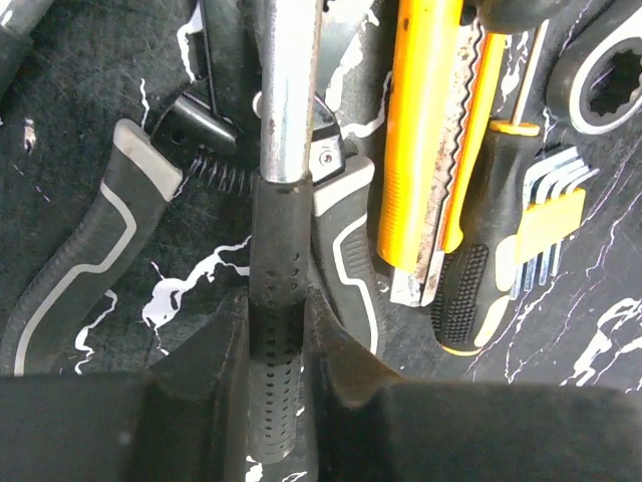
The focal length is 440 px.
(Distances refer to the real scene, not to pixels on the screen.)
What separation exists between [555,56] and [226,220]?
0.115 metres

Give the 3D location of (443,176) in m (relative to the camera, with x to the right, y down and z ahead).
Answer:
(0.036, -0.019, 0.133)

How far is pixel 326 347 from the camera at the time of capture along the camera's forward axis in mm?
90

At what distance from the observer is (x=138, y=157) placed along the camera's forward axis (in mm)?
104

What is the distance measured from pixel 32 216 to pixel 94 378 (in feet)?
0.338

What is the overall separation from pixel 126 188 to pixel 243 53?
0.044m

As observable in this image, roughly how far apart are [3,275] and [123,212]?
0.045m

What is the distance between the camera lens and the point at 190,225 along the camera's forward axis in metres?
0.129

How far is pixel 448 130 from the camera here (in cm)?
12.6

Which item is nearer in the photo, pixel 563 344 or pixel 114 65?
pixel 114 65

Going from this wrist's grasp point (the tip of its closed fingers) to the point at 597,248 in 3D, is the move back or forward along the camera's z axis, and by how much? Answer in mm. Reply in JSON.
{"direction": "forward", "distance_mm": 47}

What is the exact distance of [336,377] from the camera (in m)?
0.073

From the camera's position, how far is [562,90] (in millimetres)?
140

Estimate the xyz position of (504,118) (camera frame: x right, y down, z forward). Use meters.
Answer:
(0.059, -0.039, 0.146)

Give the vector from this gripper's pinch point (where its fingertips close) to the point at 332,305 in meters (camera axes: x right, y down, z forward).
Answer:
(0.019, 0.003, 0.004)

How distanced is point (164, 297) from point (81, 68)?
0.072 meters

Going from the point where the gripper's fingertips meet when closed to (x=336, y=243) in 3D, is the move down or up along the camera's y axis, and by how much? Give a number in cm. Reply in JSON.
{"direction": "up", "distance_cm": 1.8}

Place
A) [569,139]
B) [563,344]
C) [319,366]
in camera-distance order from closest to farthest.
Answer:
[319,366] → [569,139] → [563,344]

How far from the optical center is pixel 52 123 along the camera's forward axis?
4.06 inches

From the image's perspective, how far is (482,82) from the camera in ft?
0.401

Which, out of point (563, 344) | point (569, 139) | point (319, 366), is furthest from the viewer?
point (563, 344)

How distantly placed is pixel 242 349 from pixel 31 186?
0.242ft

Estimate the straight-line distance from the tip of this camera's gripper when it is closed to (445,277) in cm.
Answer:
5.9

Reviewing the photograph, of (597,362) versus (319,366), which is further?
(597,362)

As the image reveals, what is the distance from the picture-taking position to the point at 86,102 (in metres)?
0.103

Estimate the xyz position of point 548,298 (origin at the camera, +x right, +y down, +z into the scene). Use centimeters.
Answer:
(10.1, 2.6, 20.2)

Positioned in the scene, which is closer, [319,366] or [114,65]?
[319,366]
